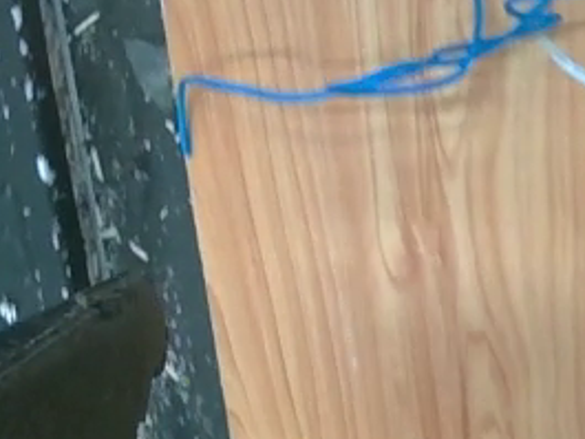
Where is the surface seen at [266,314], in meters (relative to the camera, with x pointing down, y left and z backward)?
(0.026, 0.006, -0.267)

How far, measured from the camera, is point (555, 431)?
0.247 meters

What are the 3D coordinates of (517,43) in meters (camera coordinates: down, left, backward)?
(-0.044, -0.056, -0.227)

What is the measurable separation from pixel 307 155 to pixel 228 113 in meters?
0.024

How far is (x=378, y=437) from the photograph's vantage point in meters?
0.264

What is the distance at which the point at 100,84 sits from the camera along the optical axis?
0.274 metres

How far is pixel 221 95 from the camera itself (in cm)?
25.6

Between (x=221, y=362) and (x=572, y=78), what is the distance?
4.91 inches

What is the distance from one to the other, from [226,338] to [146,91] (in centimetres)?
7.1

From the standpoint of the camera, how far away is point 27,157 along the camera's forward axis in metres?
0.277

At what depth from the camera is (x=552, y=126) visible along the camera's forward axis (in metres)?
0.229

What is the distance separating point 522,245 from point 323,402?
0.072 metres

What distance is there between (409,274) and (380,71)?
5.4 centimetres

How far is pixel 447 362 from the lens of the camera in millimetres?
253

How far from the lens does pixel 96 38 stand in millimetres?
271

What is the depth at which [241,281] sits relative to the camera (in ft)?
0.874

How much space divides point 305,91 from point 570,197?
73 millimetres

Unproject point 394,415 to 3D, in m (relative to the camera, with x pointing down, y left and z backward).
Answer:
(0.054, -0.029, -0.261)
